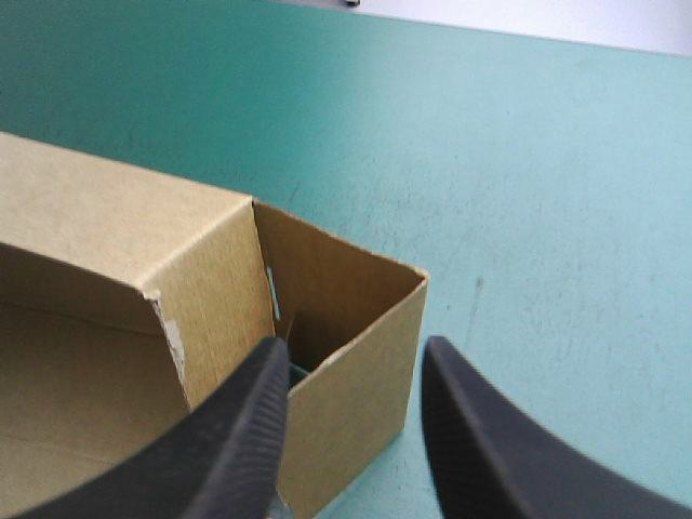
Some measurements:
how much left or right till im lined up with the box @ <145, 278>
A: left: 9 cm B: right: 9 cm
A
